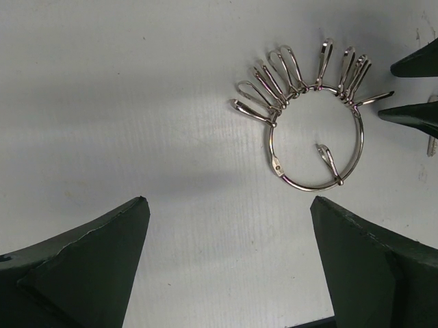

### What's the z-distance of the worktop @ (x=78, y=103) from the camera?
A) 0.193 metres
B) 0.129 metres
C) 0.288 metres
A) 0.193 metres

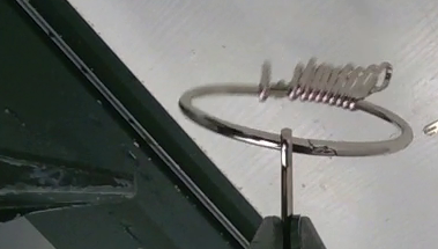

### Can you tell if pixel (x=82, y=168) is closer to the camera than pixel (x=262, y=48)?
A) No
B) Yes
B) Yes

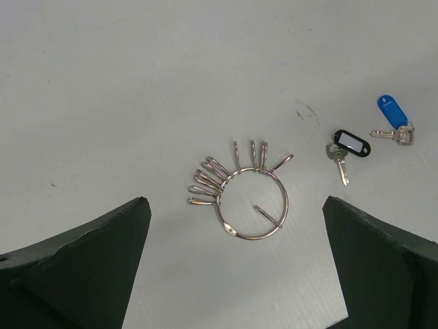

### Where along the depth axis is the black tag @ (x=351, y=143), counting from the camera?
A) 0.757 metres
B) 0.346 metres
B) 0.346 metres

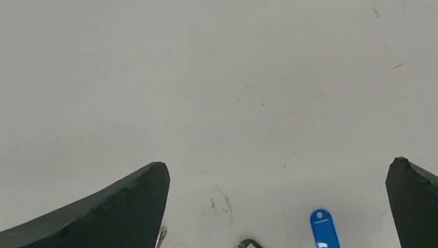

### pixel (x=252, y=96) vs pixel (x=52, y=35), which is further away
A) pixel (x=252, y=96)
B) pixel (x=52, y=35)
B) pixel (x=52, y=35)

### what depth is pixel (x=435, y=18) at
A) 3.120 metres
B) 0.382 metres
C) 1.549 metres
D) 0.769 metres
B) 0.382 metres

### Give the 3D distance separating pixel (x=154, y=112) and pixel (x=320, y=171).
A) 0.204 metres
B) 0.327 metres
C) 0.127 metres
A) 0.204 metres

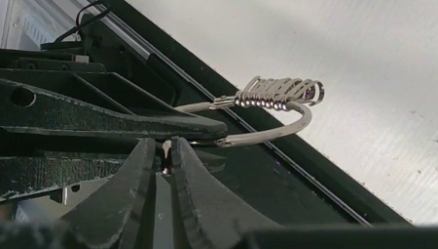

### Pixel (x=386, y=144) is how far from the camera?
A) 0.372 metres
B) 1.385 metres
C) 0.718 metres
A) 0.372 metres

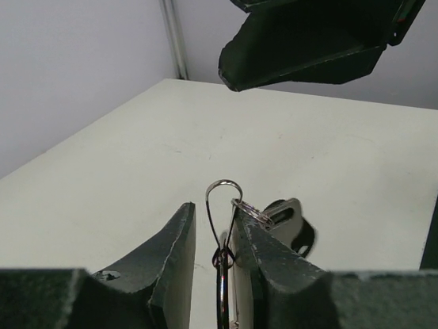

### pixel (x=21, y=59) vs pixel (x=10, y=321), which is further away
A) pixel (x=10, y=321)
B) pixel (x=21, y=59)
B) pixel (x=21, y=59)

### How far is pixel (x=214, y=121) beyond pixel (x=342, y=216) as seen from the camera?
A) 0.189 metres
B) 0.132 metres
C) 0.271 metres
C) 0.271 metres

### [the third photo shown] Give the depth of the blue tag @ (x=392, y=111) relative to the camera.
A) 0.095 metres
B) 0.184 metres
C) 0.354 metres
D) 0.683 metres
C) 0.354 metres

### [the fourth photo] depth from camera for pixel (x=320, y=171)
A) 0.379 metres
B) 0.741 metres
A) 0.379 metres

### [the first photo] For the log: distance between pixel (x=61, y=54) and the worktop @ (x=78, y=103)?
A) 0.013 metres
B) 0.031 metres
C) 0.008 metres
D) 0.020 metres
B) 0.031 metres

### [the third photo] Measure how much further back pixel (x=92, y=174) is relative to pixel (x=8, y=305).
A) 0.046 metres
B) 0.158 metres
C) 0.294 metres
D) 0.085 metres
C) 0.294 metres

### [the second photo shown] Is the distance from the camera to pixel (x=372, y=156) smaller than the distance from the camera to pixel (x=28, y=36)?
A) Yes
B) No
A) Yes

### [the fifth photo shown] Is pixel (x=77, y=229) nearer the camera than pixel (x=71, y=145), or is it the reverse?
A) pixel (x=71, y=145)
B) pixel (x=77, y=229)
B) pixel (x=77, y=229)

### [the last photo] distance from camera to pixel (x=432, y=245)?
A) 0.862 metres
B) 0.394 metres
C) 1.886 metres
B) 0.394 metres

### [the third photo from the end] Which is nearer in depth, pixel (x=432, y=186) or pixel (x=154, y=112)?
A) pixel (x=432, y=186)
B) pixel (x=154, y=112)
A) pixel (x=432, y=186)

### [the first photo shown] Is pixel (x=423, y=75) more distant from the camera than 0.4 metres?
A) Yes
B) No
B) No

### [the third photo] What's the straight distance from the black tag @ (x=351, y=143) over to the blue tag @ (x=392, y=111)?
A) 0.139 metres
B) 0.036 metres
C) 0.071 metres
C) 0.071 metres

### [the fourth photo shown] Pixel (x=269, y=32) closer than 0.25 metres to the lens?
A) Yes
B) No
B) No

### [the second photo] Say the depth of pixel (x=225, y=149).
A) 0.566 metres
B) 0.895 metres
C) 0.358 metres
C) 0.358 metres

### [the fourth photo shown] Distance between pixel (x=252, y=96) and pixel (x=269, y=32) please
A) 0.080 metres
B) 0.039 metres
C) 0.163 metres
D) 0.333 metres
A) 0.080 metres

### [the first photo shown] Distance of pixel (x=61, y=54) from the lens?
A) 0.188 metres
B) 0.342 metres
A) 0.188 metres

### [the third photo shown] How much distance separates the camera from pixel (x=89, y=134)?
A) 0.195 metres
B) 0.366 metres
B) 0.366 metres

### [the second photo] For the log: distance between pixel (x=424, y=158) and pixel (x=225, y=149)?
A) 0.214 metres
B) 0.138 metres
B) 0.138 metres

